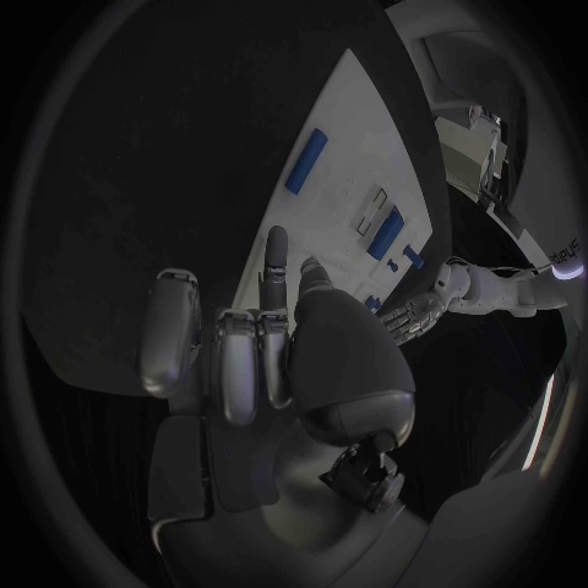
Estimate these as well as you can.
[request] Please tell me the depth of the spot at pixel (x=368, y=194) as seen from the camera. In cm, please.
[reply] 18.5
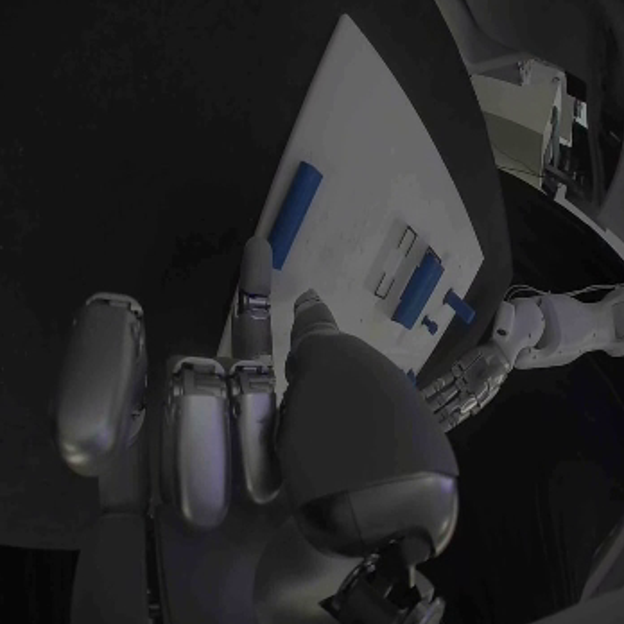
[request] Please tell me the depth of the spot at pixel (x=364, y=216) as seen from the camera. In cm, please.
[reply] 17.9
